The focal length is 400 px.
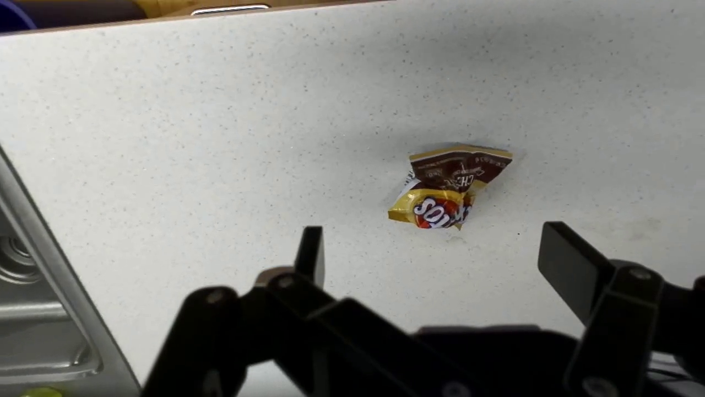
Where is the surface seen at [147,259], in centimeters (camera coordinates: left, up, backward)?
(28.2, -8.9, -54.5)

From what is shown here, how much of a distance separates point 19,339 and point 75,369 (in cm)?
14.7

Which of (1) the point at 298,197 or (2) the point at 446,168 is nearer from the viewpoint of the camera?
(2) the point at 446,168

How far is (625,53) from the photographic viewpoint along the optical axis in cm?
41.0

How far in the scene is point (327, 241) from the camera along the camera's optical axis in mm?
532

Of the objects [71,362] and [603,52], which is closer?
[603,52]

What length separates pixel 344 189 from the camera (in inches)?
19.32

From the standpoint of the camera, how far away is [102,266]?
0.551 meters

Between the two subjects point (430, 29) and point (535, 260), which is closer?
point (430, 29)

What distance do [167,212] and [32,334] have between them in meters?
0.459

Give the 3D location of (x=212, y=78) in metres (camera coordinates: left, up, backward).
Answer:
(0.150, 0.121, -0.420)

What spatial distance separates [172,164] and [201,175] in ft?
0.114

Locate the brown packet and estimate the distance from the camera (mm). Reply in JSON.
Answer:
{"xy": [451, 184], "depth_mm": 431}

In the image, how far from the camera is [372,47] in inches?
15.95

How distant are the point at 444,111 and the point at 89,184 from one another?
0.428 metres

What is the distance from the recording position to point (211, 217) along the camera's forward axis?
510 mm

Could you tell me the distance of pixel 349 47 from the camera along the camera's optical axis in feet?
1.329

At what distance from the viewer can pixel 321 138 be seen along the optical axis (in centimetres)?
45.6
